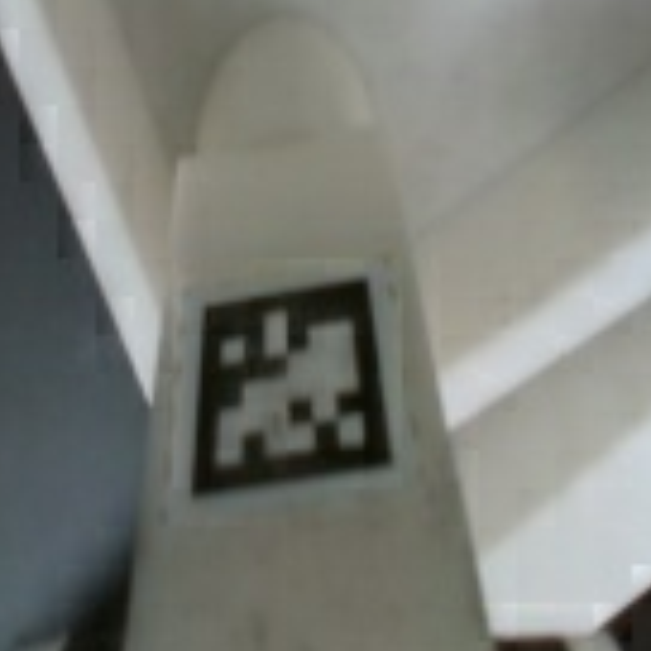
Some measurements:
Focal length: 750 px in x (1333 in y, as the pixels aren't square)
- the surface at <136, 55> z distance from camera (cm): 13.3
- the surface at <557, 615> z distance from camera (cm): 14.4
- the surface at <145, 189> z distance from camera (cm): 12.7
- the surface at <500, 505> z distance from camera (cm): 14.4
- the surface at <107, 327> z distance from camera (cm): 15.2
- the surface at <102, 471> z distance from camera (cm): 16.3
